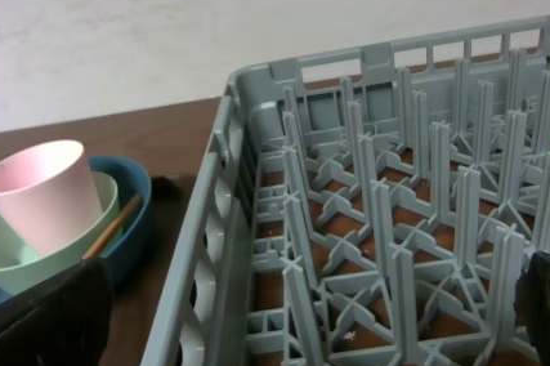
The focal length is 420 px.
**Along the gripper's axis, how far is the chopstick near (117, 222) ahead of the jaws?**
0.202 meters

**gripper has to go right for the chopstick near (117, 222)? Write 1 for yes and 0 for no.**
0

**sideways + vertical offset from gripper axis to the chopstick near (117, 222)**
left 0.154 meters, down 0.128 meters

